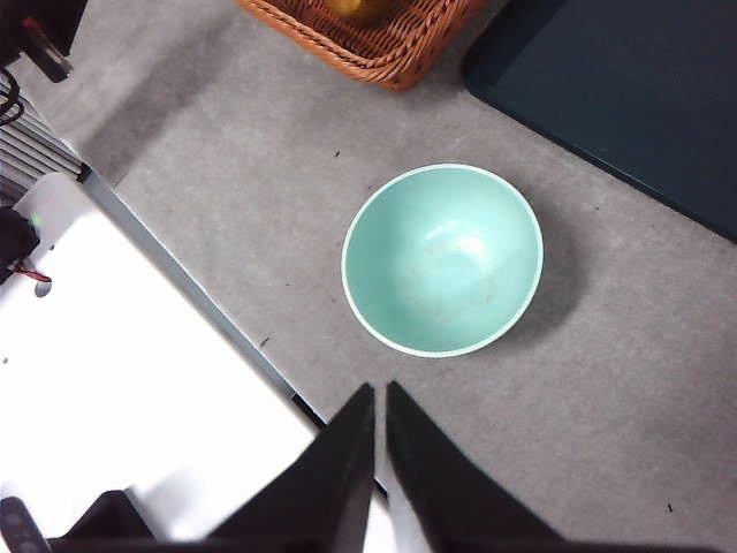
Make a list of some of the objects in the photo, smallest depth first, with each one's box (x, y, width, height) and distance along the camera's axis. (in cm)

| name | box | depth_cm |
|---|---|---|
| brown wicker basket | [237, 0, 248, 91] | 35.1 |
| dark tray | [464, 0, 273, 241] | 35.3 |
| mint green bowl | [341, 164, 203, 193] | 36.2 |

